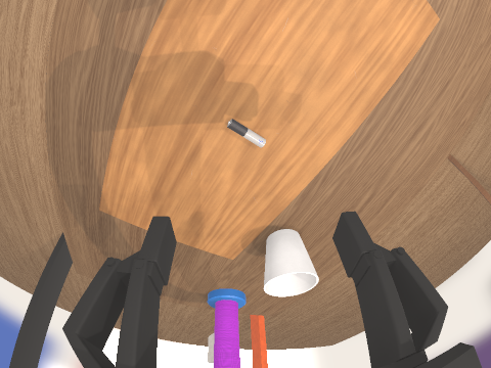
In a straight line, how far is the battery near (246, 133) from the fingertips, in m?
0.133 m
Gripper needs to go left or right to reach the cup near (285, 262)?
right
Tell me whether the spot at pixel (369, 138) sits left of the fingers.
no
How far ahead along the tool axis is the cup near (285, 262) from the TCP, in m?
0.092 m
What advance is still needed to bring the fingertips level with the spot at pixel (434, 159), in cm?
14.7 cm
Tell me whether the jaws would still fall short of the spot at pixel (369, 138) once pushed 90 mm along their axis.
yes
